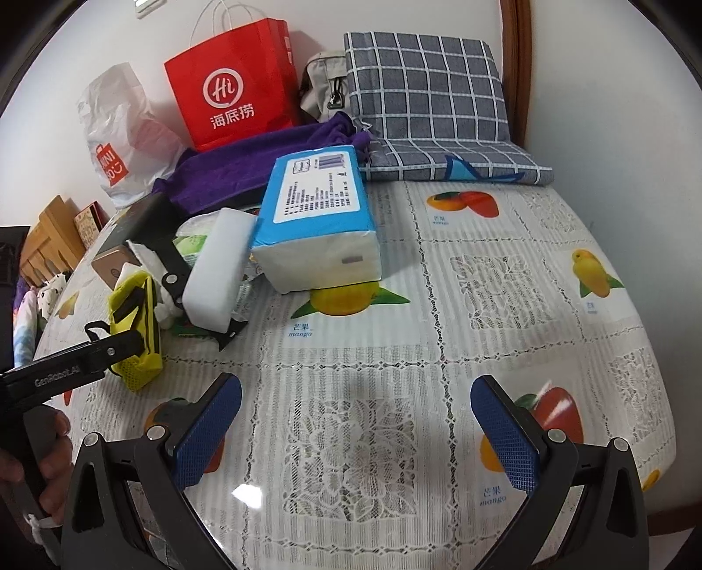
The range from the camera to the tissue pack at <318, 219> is 18.1 centimetres.
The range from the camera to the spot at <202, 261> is 16.4 centimetres.
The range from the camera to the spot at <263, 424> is 15.5 centimetres.
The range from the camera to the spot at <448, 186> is 30.1 centimetres.
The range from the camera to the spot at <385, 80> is 31.6 centimetres.
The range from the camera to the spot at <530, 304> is 18.6 centimetres.
